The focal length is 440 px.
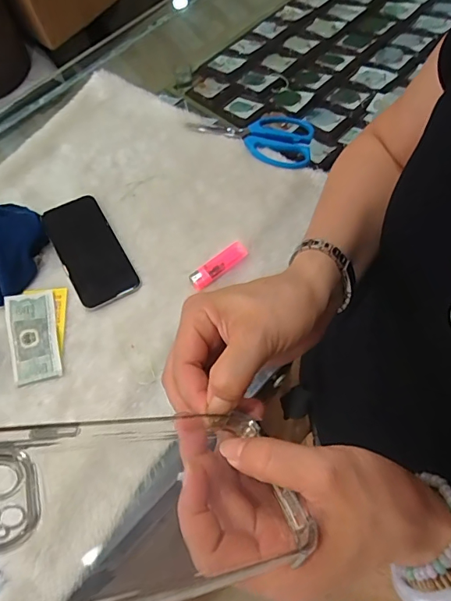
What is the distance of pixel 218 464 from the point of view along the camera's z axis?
238 mm

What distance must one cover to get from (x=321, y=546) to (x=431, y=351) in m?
0.218

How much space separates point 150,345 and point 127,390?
57 mm

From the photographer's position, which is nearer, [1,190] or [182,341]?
[182,341]

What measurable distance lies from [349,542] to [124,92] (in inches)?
26.59

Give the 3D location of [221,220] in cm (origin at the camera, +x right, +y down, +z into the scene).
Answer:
(-0.5, -10.7, 58.4)

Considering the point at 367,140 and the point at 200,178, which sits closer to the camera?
the point at 367,140

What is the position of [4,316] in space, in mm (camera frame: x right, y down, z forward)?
(-268, 19, 535)

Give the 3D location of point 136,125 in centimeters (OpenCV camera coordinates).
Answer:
(-13.5, -26.4, 66.3)

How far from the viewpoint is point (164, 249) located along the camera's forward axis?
0.571 m

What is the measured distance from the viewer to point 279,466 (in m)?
0.213

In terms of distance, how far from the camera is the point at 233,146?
0.634 meters

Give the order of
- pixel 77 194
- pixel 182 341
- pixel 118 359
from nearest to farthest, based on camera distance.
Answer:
1. pixel 182 341
2. pixel 118 359
3. pixel 77 194

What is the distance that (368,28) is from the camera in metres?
0.915

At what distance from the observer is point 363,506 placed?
205mm

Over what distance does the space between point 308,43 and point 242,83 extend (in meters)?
0.179

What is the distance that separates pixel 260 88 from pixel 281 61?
0.093 m

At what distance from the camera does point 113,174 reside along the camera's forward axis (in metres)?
0.627

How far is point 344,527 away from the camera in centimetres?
20.3

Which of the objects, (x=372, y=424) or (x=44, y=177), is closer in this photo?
(x=372, y=424)

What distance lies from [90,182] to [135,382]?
297mm

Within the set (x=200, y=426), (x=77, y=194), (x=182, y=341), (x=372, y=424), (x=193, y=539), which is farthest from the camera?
(x=77, y=194)

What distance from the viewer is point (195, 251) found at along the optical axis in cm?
56.5
